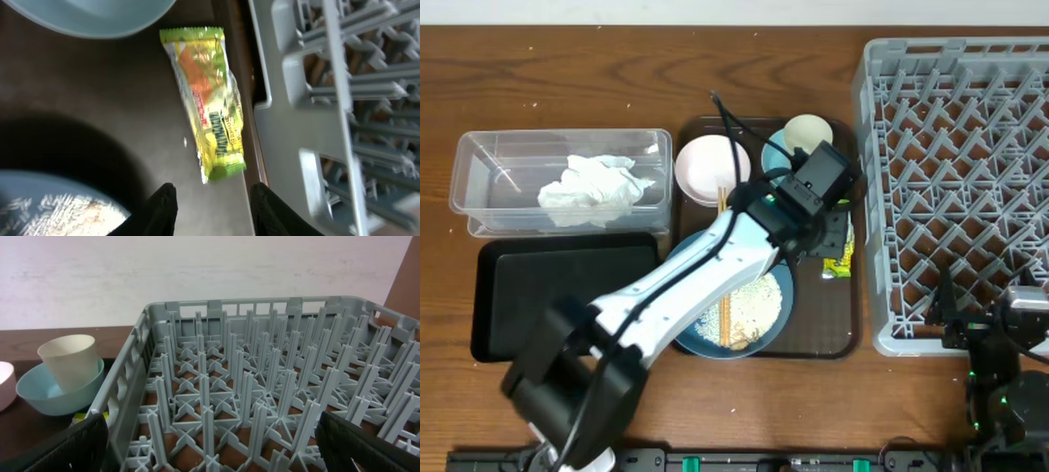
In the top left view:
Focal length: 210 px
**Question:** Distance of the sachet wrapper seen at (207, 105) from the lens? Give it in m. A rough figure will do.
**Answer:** 0.19 m.

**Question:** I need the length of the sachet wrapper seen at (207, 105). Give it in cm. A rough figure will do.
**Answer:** 14 cm.

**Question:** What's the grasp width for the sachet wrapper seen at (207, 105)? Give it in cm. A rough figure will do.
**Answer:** 5 cm.

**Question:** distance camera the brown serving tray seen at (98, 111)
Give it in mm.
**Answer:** 175 mm.

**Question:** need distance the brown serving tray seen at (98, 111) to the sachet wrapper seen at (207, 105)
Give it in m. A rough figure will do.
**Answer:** 0.09 m.

